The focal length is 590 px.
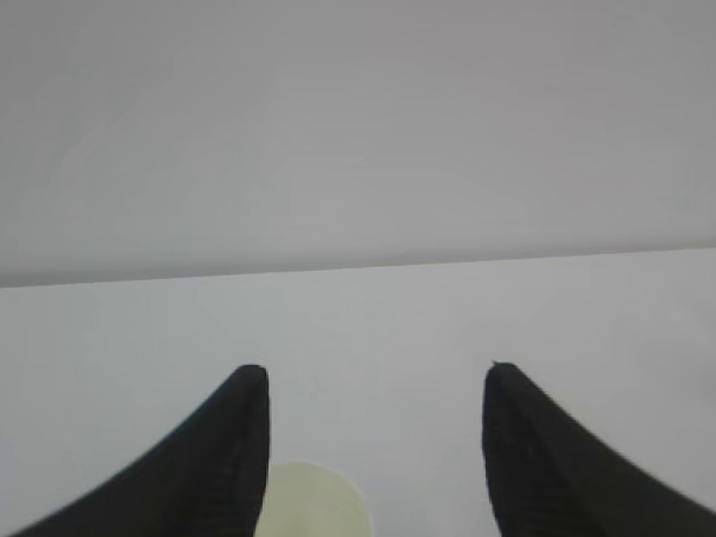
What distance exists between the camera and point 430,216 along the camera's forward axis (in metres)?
0.600

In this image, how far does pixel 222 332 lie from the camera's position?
0.490m

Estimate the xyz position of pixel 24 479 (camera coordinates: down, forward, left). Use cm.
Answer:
(12.4, 35.6, 19.7)

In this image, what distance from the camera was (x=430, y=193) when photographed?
1.913ft

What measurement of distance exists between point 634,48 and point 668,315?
248mm

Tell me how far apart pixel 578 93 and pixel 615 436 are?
0.310m

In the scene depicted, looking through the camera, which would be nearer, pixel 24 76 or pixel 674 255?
pixel 24 76

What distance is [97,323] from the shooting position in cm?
49.1

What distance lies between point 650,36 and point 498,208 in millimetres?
205

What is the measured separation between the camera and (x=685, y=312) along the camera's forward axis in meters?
0.562

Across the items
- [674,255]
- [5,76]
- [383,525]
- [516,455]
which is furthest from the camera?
[674,255]

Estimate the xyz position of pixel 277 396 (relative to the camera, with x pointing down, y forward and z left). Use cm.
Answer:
(9.3, 42.8, 5.8)

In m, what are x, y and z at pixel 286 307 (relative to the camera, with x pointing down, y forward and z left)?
(0.035, 0.528, 0.064)

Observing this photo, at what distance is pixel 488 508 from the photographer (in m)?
0.356

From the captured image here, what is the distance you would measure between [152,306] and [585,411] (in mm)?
363

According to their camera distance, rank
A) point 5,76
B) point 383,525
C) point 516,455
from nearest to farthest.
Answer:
point 516,455, point 383,525, point 5,76

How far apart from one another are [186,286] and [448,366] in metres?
0.251

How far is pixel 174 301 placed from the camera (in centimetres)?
52.5

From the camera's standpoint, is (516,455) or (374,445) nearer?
(516,455)

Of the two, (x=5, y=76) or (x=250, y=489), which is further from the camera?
(x=5, y=76)

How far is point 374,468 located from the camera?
376 millimetres

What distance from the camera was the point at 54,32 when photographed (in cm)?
43.9

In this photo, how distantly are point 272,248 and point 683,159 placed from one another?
0.437 meters
